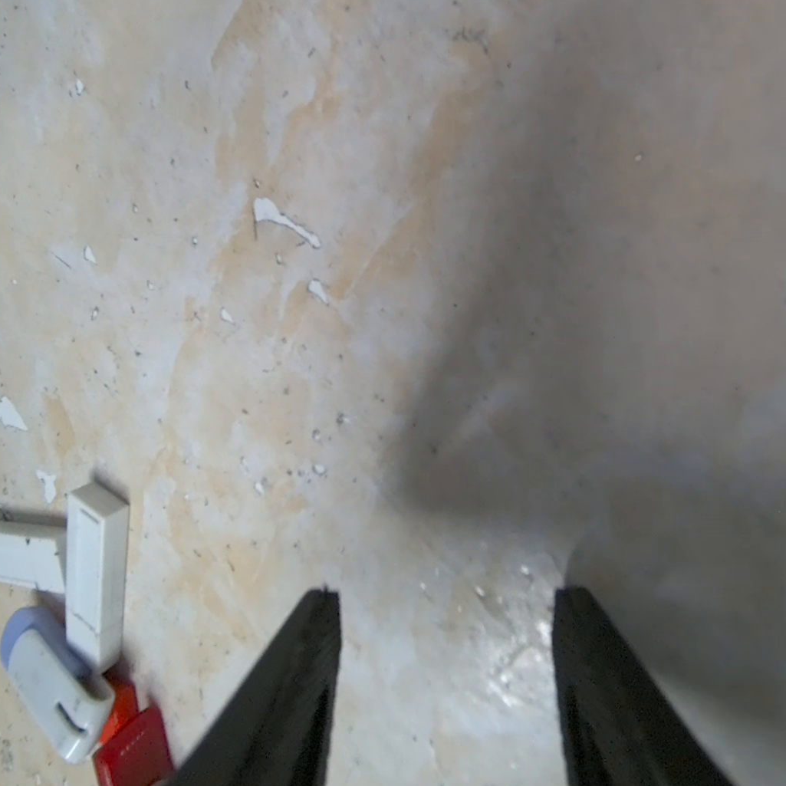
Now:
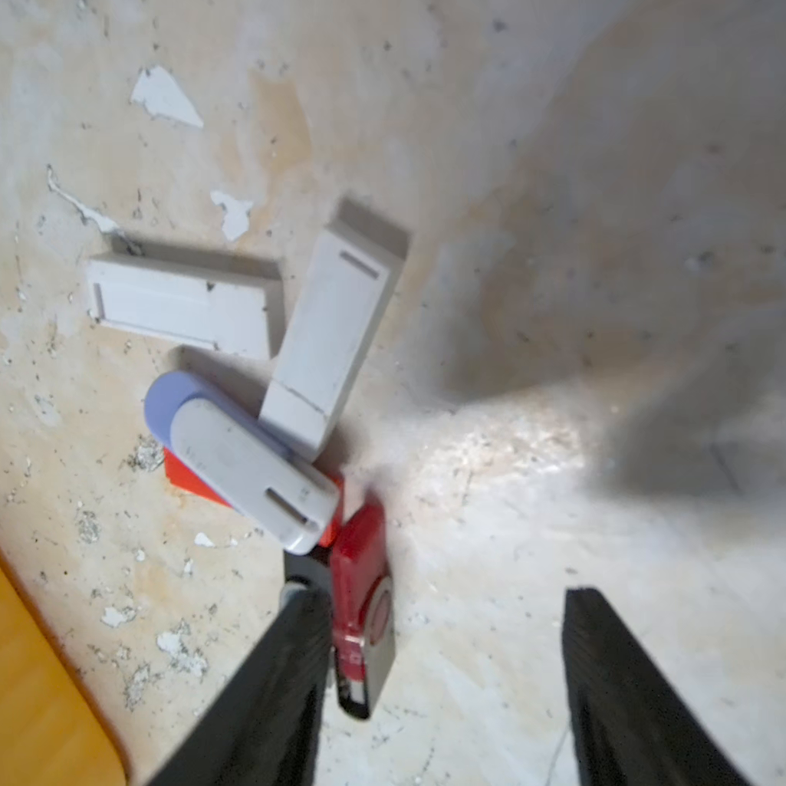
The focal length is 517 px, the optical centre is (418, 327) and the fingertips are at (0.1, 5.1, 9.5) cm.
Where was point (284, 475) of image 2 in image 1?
[68, 688]
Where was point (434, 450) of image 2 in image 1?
[176, 653]
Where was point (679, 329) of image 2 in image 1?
[268, 535]
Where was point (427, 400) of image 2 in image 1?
[163, 610]
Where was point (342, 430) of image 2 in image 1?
[126, 643]
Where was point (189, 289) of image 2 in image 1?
[19, 544]
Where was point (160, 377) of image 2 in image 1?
[14, 614]
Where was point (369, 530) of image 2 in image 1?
[137, 731]
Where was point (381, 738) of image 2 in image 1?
out of view
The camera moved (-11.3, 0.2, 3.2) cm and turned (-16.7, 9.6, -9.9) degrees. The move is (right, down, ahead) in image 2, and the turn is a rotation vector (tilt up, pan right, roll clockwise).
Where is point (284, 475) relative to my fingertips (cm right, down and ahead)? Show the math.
In image 1: (68, 688)
Lens distortion: small
With the camera's turn undone = (68, 688) rotated by (16.7, -9.6, 9.9) degrees = (-61, 462)
Parallax in x = -61 − 284 = -345 px
Pixels from centre = -61 − 418 = -479 px
Depth = (focal length × move right − pixels from centre × move ahead) ÷ parallax = (517 × (-11.3) − (-479) × 3.2) ÷ (-345) = (-5842.1 − (-1532.8)) ÷ (-345) = -4309.3 ÷ (-345) = 12.5 cm
Right of the camera ≈ -3.2 cm
Down from the camera ≈ 3.3 cm
Offset = (right, down, depth) − fingertips = (-3.2, 3.3, 12.5) − (0.1, 5.1, 9.5) = (-3.3, -1.8, 3.0) cm
Would closing now pinch that exact spot? no
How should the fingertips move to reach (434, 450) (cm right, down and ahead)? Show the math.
In image 1: (176, 653)
Lens distortion: small
With the camera's turn undone = (176, 653) rotated by (16.7, -9.6, 9.9) degrees = (58, 442)
Parallax in x = 58 − 434 = -376 px
Pixels from centre = 58 − 418 = -360 px
Depth = (focal length × move right − pixels from centre × move ahead) ÷ parallax = (517 × (-11.3) − (-360) × 3.2) ÷ (-376) = (-5842.1 − (-1152)) ÷ (-376) = -4690.1 ÷ (-376) = 12.5 cm
Right of the camera ≈ 0.4 cm
Down from the camera ≈ 2.8 cm
Offset = (right, down, depth) − fingertips = (0.4, 2.8, 12.5) − (0.1, 5.1, 9.5) = (0.3, -2.3, 3.0) cm
Would closing now pinch that exact spot? no
